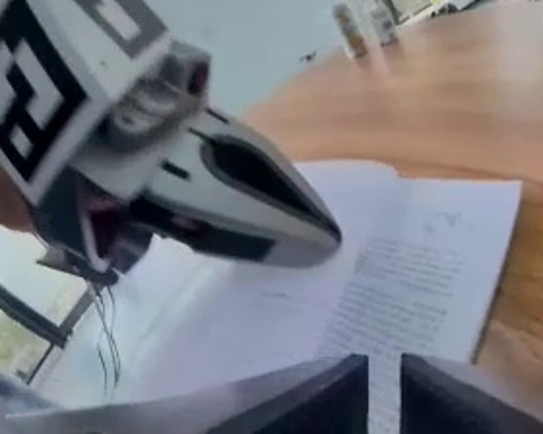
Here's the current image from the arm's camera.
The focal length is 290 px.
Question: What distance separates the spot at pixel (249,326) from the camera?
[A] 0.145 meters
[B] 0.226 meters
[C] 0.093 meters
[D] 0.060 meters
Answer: [B] 0.226 meters

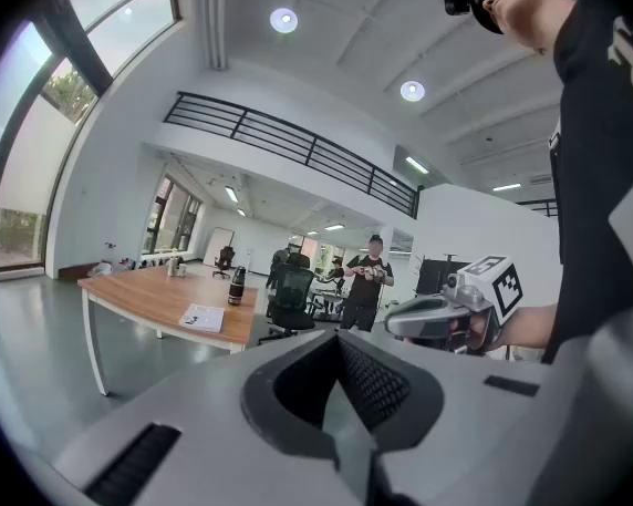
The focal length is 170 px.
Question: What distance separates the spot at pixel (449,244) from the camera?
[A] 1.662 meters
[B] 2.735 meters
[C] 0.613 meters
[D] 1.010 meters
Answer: [B] 2.735 meters

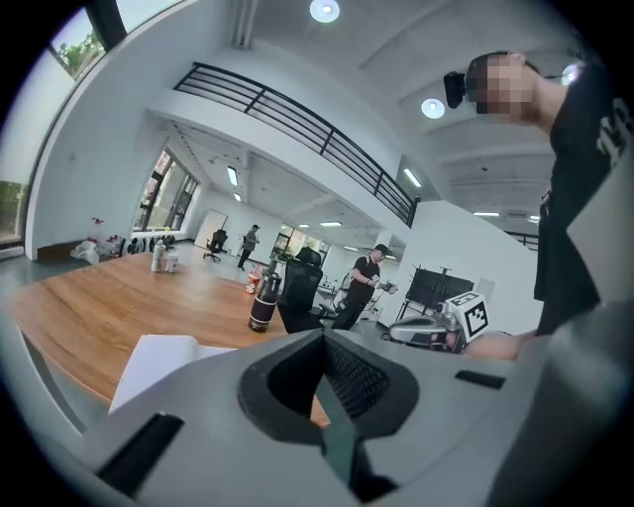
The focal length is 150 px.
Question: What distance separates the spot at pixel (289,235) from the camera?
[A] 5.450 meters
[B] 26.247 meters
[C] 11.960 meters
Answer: [A] 5.450 meters

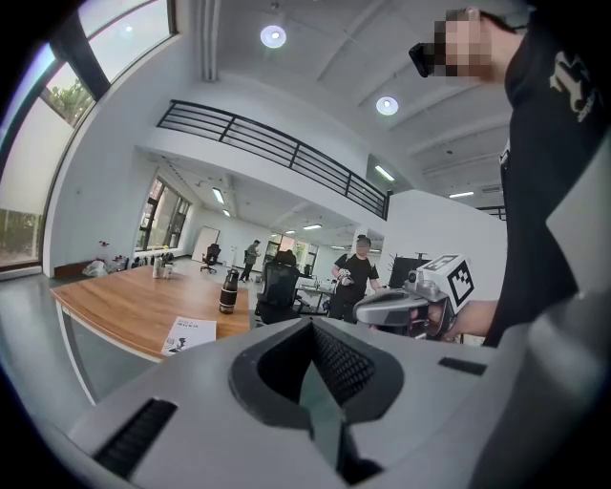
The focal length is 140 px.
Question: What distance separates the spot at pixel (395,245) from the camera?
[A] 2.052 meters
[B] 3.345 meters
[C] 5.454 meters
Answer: [B] 3.345 meters

